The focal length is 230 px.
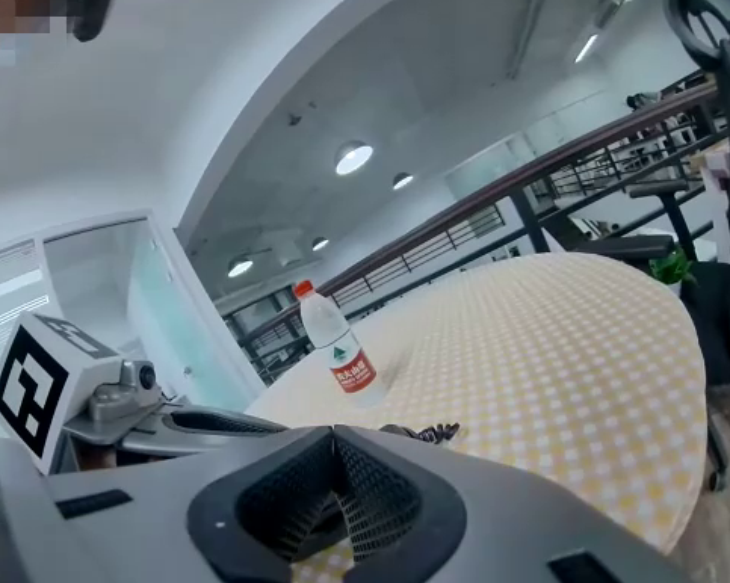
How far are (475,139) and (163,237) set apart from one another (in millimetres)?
6557

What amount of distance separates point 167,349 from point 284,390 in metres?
2.037

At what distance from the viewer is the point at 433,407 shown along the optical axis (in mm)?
270

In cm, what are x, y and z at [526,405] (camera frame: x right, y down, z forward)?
(17.0, 11.1, 19.6)

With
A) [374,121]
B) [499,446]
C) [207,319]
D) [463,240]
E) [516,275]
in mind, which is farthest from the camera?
[463,240]

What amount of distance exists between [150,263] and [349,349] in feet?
7.157

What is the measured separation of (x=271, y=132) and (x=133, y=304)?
270.9 centimetres

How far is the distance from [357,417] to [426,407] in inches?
4.56

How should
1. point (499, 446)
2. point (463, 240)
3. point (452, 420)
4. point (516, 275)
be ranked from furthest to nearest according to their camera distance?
point (463, 240)
point (516, 275)
point (452, 420)
point (499, 446)

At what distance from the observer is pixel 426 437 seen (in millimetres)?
207

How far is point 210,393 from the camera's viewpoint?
1.724m

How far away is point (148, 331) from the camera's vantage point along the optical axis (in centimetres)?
155.9

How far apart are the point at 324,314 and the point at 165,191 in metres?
2.364

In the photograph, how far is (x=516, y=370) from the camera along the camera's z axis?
250 millimetres

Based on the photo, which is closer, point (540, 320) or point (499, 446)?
point (499, 446)

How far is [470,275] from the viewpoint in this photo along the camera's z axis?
2.369 ft

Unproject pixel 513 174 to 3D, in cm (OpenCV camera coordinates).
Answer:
(60.4, -47.7, 81.8)

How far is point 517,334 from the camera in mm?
314

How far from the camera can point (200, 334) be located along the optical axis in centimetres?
152.5

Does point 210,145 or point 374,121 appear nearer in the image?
point 210,145

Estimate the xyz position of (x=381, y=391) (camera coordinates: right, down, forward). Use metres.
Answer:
(0.030, 0.162, 0.350)

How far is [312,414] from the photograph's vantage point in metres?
0.405
